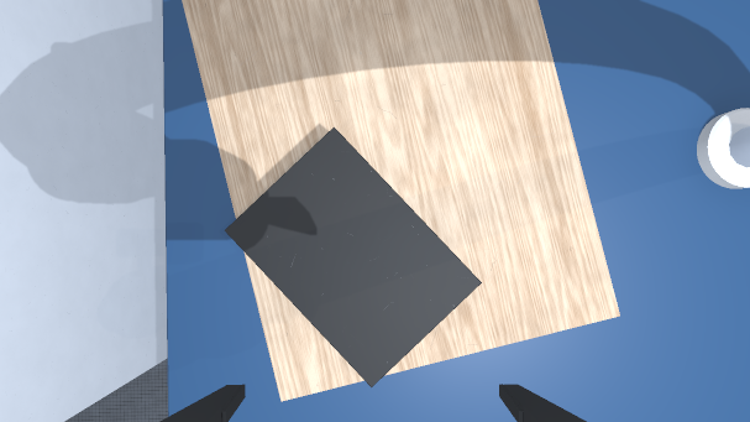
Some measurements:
Input: I'm trying to aim at the box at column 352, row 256 — tell me the sideways and up/down shift. (in cm)
Output: Left 2.0 cm; up 2.0 cm
Input: I'm trying to aim at the surface at column 255, row 105 — tell me the sideways and up/down shift. (in cm)
Output: Left 13.8 cm; up 19.1 cm
Input: I'm trying to aim at the surface at column 559, row 254 — tell me the sideways and up/down shift. (in cm)
Output: Right 21.8 cm; up 1.6 cm
Input: If the gripper were to line up with the surface at column 351, row 322, would it shift left or right?
Output: Left
Input: Along the gripper's axis, how far is the box ahead of the jaws in cm?
Output: 29.8 cm
Input: Suppose you drive the end effector forward by 60 cm. Would you still come up short of the surface at column 351, row 322? Answer yes or no.
Output: No
